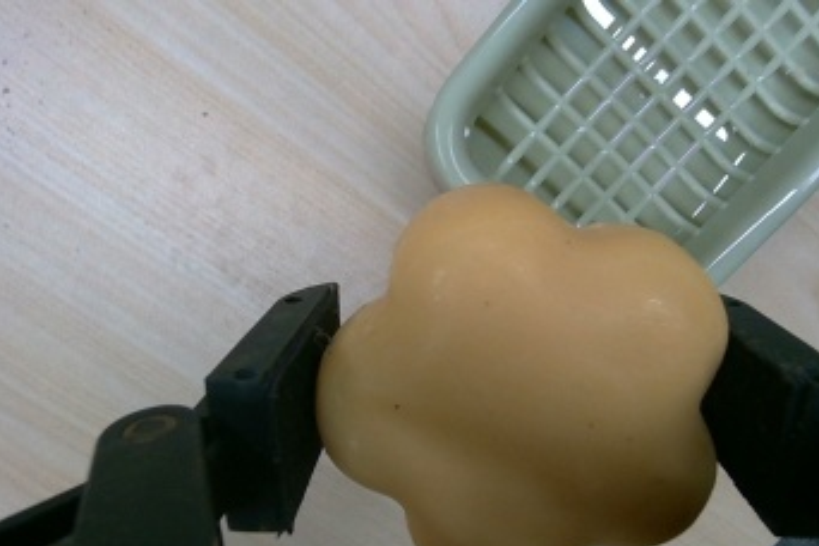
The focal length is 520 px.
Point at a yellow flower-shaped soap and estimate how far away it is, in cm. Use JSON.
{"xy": [525, 381], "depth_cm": 7.0}
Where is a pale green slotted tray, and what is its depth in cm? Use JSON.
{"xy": [693, 108], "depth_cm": 14.6}
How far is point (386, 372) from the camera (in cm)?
7.5
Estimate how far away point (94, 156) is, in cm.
15.2
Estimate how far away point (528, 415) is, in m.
0.072
